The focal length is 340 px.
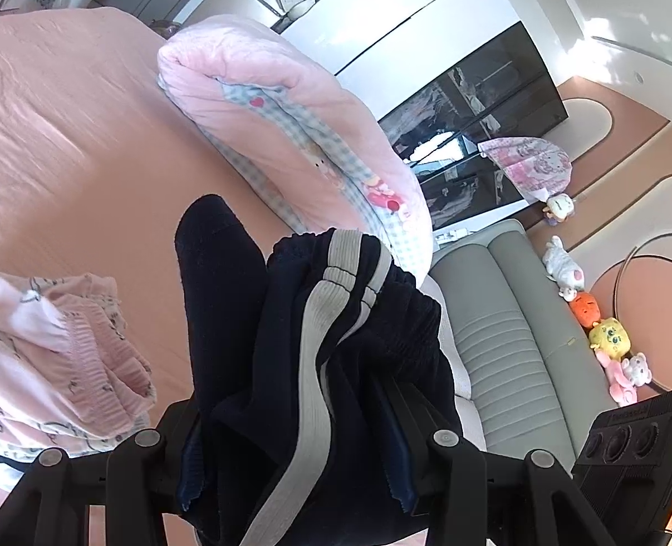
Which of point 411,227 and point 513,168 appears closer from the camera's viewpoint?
point 411,227

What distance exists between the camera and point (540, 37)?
1521 millimetres

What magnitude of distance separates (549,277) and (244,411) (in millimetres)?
1613

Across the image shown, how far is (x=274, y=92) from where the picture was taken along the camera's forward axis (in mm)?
693

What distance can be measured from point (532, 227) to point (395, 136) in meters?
1.00

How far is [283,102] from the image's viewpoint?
2.313ft

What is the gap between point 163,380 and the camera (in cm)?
38.8

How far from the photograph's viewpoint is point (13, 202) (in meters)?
0.30

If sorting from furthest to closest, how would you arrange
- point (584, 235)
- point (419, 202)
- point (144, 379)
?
point (584, 235) → point (419, 202) → point (144, 379)

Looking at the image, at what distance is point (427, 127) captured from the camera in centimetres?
203.3

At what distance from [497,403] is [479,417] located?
3.30 inches

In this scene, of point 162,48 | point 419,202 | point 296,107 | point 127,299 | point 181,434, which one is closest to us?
point 181,434

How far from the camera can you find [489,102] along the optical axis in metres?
1.89

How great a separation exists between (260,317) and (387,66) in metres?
2.03

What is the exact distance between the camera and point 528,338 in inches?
47.78

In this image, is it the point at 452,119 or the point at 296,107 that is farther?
the point at 452,119

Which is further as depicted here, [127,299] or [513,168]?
[513,168]

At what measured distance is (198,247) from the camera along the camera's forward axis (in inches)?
4.06

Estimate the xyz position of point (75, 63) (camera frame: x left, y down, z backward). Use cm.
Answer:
(57.4, -49.3, -50.1)

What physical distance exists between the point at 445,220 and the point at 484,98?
3.293 feet

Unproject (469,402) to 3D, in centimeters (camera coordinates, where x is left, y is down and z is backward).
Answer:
(-50.2, 46.5, -113.1)

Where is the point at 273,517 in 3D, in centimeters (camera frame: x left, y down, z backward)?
(1.5, 6.6, -7.4)

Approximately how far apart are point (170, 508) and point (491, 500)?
0.08 meters
